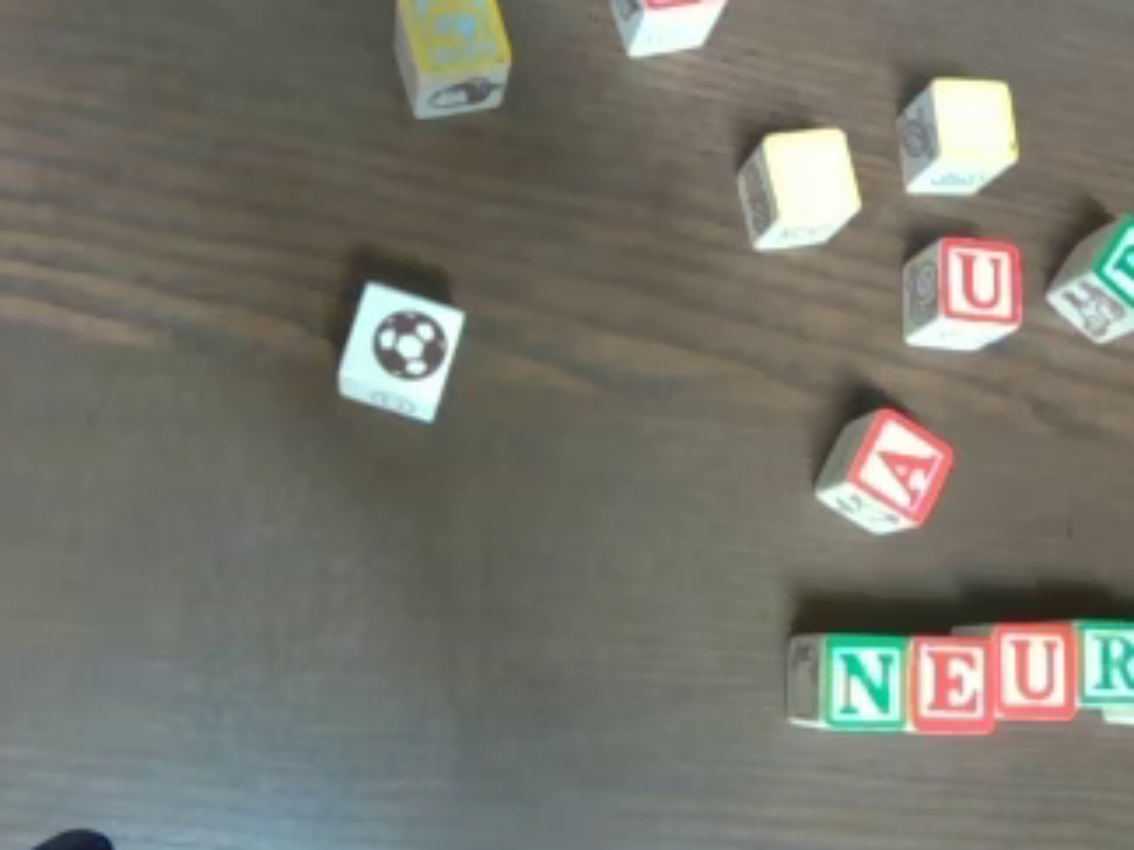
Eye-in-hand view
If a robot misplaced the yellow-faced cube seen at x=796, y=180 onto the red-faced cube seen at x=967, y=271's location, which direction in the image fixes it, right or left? Left.
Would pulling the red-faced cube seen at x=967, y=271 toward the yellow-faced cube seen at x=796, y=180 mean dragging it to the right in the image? No.
